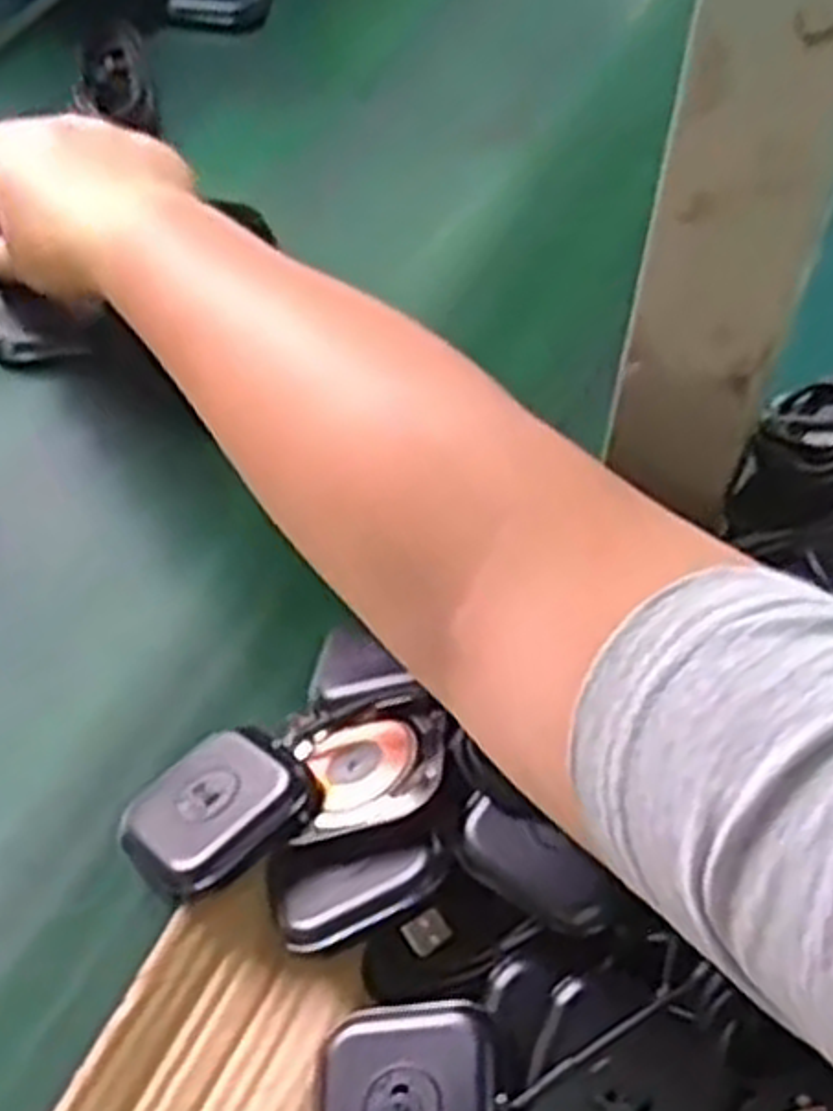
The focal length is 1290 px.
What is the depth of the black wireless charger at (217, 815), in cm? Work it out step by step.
Endpoints: (141, 876), (292, 757)
Real size ≈ 6.3 cm
Size in the image = √((292 - 141)² + (876 - 757)²) = 192 px
Depth = focal length × real size / size in the image = 1290 × 6.3 / 192 = 42.3 cm
